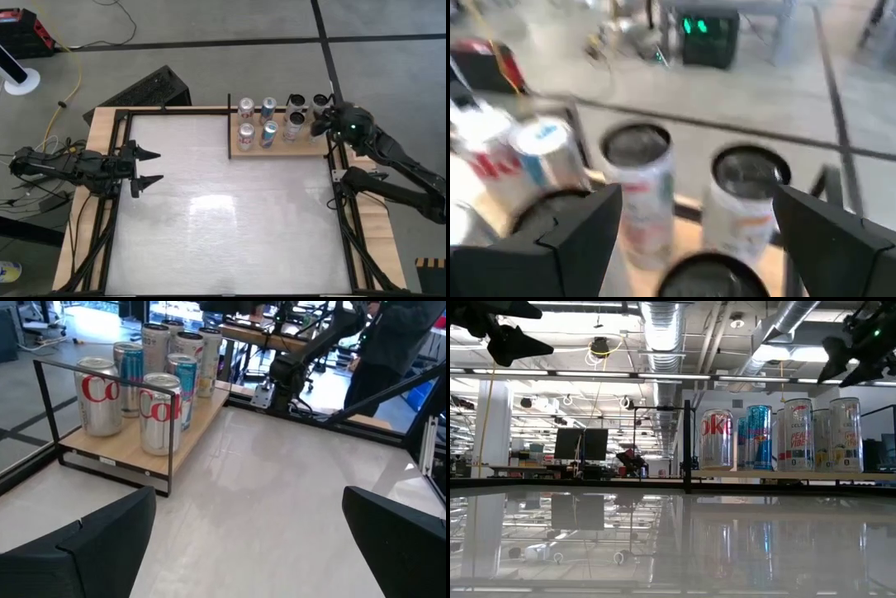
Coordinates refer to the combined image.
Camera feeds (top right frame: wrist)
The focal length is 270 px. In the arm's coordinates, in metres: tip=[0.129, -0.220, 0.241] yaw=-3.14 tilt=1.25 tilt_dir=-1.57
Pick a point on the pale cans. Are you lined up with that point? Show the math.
Pale cans: pixel (641, 185)
Going straight down, the gripper lands at: (693, 292)
Gap right in the picture ≈ -0.036 m
Gap up in the picture ≈ 0.062 m
Picture right, in the arm's axes = (cos(yaw), sin(yaw)) = (cos(-3.14), sin(-3.14)) = (-1.000, -0.002)
Picture up, in the arm's axes = (-sin(yaw), cos(yaw)) = (0.002, -1.000)
Move = gap right × picture right + gap up × picture up = -0.036 × (-1.000, -0.002) + 0.062 × (0.002, -1.000) = (0.036, -0.062) m
Target = tip + move = (0.129, -0.220) + (0.036, -0.062) = (0.165, -0.282) m
Distance to move = √(0.036² + (-0.062)²) = 0.072 m
Lined up (within 0.02 m)? 0.072 ≥ 0.02, so no
